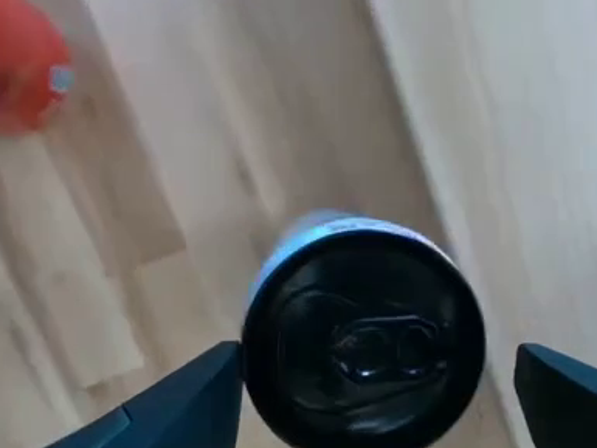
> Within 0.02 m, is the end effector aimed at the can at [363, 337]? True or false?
True.
